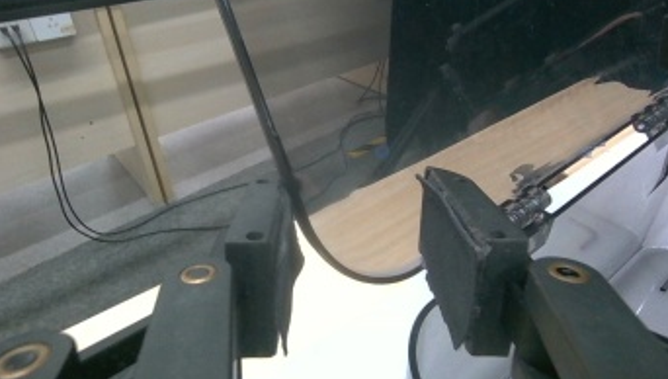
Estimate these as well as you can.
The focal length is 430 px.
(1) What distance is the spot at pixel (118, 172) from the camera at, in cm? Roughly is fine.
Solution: About 154 centimeters.
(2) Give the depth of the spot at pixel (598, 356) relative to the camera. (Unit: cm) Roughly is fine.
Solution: About 5 centimeters.
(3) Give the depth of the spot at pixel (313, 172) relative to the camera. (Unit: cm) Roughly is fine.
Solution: About 11 centimeters.
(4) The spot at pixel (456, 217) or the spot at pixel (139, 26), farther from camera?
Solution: The spot at pixel (139, 26).
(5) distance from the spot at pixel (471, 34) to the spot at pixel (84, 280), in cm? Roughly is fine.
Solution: About 127 centimeters.
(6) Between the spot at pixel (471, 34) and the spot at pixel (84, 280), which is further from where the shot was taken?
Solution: The spot at pixel (84, 280).
